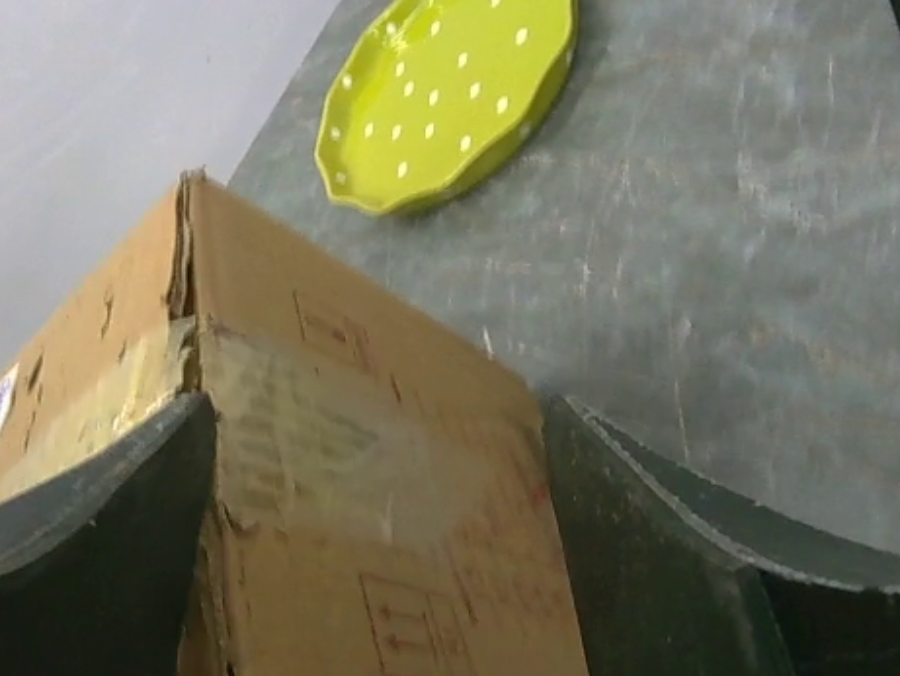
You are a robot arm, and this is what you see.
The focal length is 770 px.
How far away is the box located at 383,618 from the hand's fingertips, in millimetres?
47
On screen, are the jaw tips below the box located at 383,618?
no
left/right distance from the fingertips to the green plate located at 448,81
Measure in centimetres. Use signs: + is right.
3.9
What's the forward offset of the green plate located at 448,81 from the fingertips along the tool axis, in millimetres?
328
